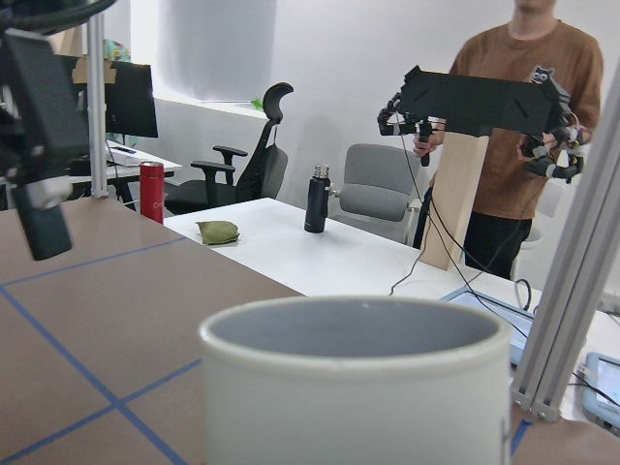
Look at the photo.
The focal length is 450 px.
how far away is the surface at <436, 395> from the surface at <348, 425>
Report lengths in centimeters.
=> 2.3
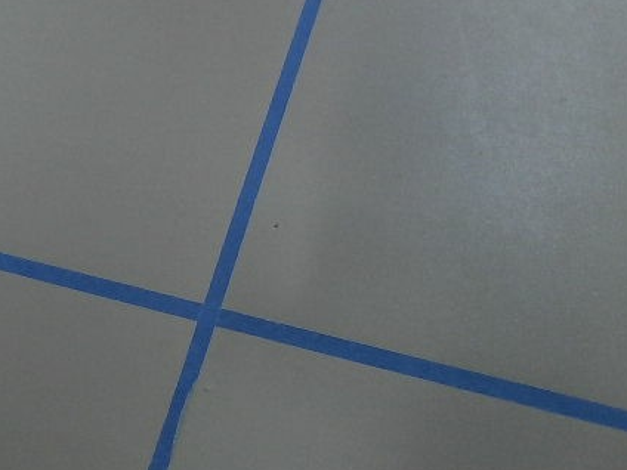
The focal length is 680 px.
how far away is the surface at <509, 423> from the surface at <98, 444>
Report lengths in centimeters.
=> 21.0
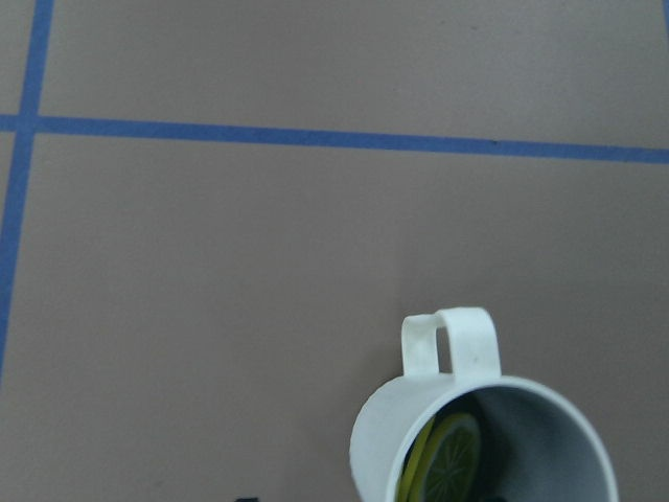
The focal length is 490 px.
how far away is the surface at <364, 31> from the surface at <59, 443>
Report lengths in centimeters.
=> 28.5
